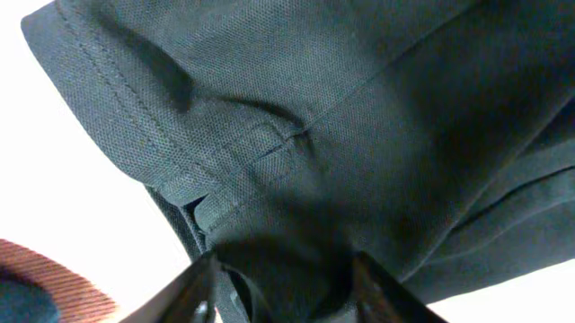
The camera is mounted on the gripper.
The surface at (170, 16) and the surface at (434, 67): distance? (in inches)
~3.8 in
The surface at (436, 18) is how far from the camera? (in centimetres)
~10.7 cm
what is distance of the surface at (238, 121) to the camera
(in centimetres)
~9.3 cm
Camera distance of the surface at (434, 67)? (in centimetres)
~10.9 cm
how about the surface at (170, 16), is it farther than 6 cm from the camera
yes
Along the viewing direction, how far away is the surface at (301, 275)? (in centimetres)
~9.7 cm
